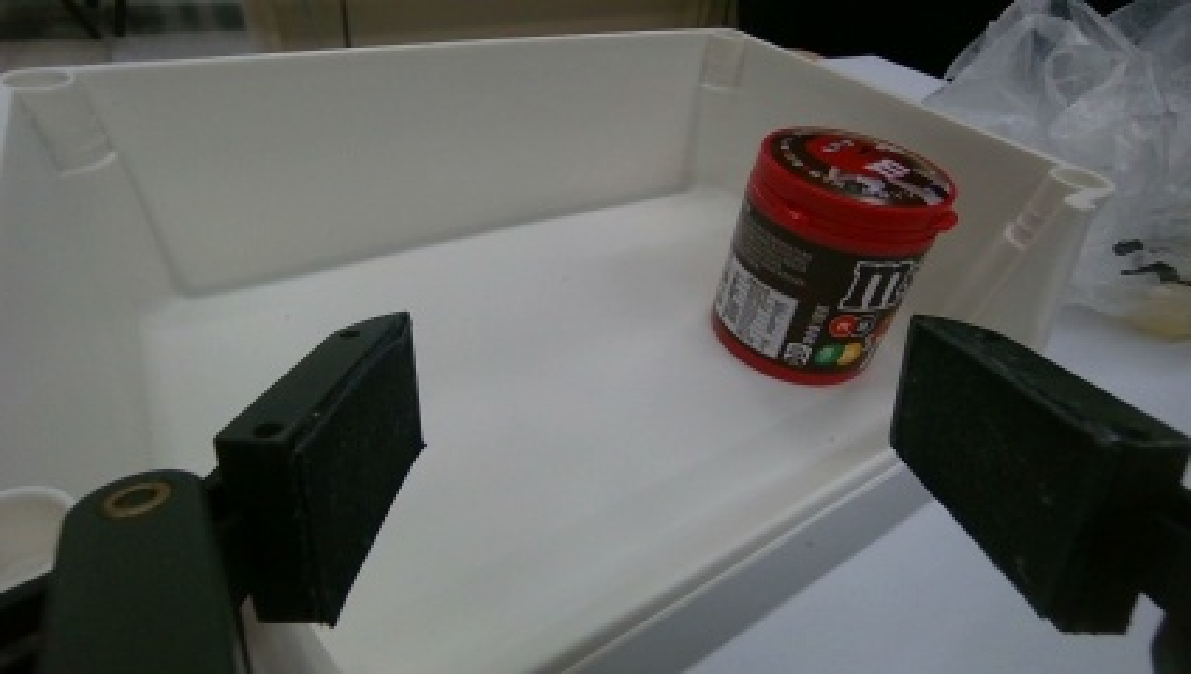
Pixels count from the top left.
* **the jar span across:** 6 cm
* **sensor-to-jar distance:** 19 cm
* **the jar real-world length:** 9 cm
